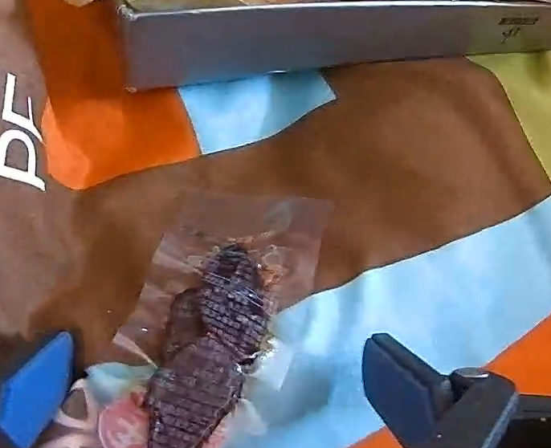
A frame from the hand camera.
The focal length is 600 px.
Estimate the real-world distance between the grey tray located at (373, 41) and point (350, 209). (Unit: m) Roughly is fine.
0.07 m.
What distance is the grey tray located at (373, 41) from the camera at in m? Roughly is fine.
0.22 m.
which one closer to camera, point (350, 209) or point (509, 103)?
Point (350, 209).
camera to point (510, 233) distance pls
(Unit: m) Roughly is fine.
0.22 m.
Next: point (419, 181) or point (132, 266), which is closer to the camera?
Point (132, 266).
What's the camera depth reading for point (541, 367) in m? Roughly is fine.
0.20 m.
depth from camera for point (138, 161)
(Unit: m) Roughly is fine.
0.21 m.
